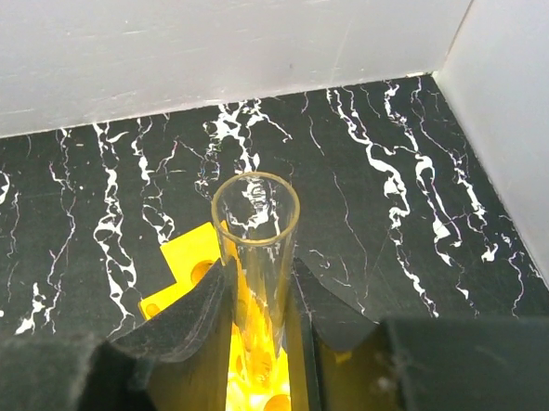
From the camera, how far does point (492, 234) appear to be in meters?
0.39

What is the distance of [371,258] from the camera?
370mm

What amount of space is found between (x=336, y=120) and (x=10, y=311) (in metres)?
0.36

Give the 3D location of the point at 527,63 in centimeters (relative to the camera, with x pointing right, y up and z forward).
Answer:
(21.9, 12.3, 35.5)

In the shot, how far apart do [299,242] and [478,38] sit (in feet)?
0.90

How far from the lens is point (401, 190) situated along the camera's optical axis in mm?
407

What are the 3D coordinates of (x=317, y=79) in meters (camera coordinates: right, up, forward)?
(0.048, 0.144, 0.464)

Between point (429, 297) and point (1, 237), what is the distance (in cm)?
39.5

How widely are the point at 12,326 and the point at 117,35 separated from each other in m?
0.27

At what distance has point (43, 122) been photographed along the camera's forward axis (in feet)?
1.38

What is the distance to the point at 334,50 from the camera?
435 mm

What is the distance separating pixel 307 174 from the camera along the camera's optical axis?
16.23 inches

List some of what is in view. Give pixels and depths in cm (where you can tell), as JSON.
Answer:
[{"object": "thin tube", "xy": [255, 233]}, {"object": "yellow holed rack", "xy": [184, 254], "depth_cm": 26.9}, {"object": "table", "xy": [37, 219], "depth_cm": 37.7}]

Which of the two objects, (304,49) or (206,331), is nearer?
(206,331)

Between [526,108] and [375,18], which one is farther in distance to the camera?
[375,18]

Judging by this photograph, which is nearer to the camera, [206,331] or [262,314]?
[206,331]

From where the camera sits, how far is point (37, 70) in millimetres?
372

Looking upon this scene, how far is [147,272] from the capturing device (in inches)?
14.00
